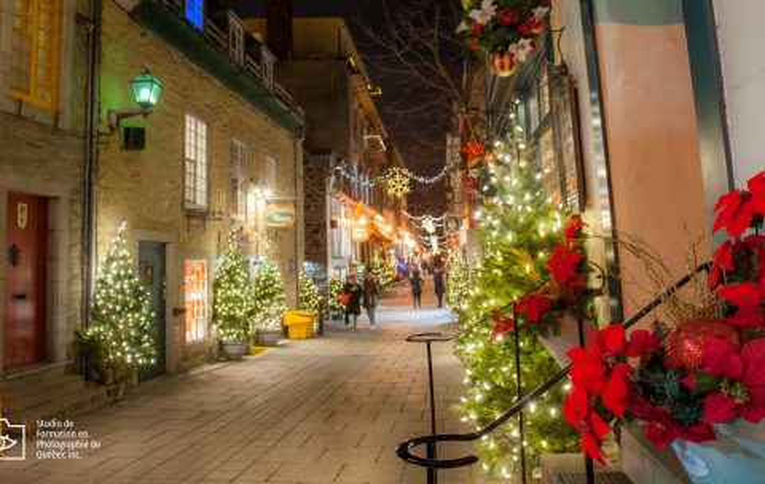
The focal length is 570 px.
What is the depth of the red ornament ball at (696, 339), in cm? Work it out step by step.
Opposite edges: (668, 362), (731, 323)
Real span ≈ 28.6 cm
Span in pixels = √((731 − 668)² + (362 − 323)²) = 74 px
Depth = focal length × real span / span in pixels = 570 × 28.6 / 74 = 220.3 cm
